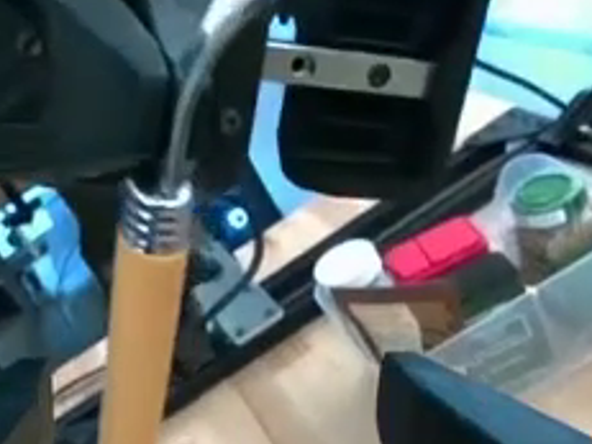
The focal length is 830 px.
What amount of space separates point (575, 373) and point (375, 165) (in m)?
0.40

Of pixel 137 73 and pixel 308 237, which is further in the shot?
pixel 308 237

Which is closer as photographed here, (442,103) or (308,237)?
(442,103)

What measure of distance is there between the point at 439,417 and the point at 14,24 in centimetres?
11.4

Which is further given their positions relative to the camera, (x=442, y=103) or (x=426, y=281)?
(x=426, y=281)

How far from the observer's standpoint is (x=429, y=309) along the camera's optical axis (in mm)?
528

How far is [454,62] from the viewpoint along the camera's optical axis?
21.3cm

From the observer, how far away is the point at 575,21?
2973mm

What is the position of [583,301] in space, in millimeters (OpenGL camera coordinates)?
(172, -49, -544)

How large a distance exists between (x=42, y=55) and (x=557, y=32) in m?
3.02

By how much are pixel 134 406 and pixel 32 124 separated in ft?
0.18

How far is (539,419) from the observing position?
8.8 cm

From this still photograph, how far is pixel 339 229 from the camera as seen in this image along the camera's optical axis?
2.678 feet

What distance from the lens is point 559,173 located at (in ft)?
1.84

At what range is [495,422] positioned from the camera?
0.09m

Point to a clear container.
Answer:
[542,278]

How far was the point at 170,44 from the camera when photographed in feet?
0.41

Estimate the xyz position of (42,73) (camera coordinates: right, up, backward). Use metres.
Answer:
(-0.049, 0.029, -0.156)
